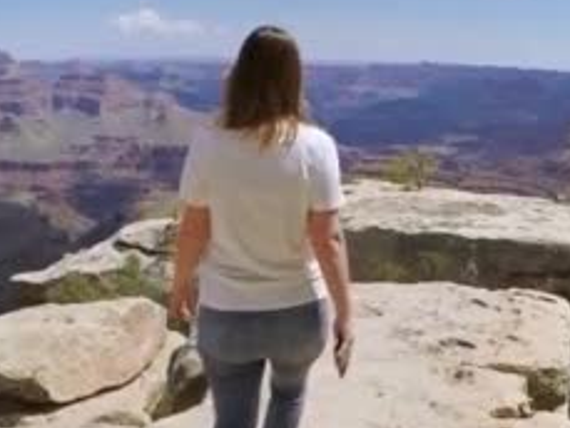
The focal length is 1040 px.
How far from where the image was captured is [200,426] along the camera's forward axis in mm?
7155

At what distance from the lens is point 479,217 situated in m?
13.5

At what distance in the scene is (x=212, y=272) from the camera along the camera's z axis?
4939mm

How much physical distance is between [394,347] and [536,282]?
14.0 ft

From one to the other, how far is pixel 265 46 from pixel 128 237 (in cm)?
1183

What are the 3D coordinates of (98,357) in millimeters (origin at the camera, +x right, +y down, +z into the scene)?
(-1567, 1205, 8773)

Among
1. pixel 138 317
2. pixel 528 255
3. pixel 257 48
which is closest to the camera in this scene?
pixel 257 48

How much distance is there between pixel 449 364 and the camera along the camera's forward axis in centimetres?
842

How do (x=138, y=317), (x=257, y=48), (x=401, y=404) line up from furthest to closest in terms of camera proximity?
1. (x=138, y=317)
2. (x=401, y=404)
3. (x=257, y=48)

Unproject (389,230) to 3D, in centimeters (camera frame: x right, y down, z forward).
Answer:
(130, 20, 1293)

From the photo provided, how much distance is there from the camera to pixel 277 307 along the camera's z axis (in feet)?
16.1

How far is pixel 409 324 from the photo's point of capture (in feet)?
30.9

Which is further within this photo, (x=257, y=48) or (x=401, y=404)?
(x=401, y=404)

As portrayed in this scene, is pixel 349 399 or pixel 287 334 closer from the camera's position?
pixel 287 334

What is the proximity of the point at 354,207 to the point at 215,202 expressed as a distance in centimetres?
937

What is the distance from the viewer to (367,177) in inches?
726

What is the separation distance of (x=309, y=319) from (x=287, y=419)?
0.72 m

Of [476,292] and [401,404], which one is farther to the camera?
[476,292]

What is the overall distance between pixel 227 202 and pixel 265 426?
143 cm

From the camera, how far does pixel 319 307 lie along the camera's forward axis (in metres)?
5.00

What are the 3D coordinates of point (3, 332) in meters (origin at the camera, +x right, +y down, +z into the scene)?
(-2.40, 1.01, 8.92)

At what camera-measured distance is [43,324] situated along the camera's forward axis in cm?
899

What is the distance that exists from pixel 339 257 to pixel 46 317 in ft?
16.4
